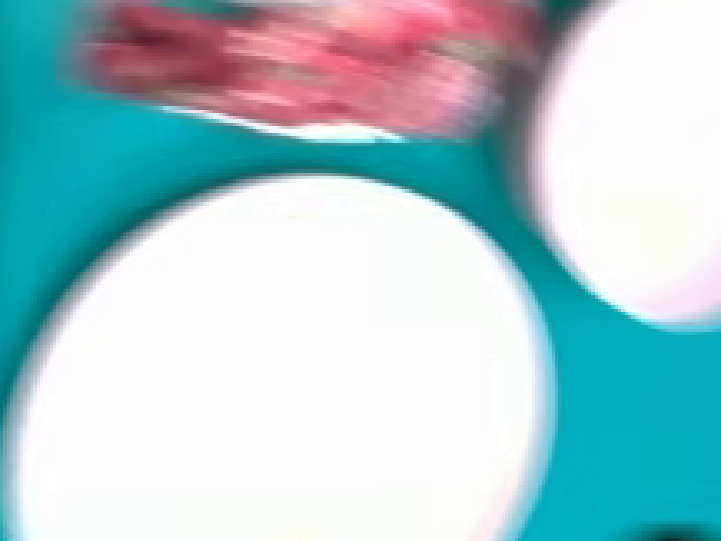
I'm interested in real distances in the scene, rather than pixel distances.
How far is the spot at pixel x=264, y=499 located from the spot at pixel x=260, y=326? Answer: It comes to 0.064 metres.
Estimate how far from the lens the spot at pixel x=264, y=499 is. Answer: Its depth is about 0.379 metres.
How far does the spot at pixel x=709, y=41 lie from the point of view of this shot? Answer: Maybe 0.362 metres.
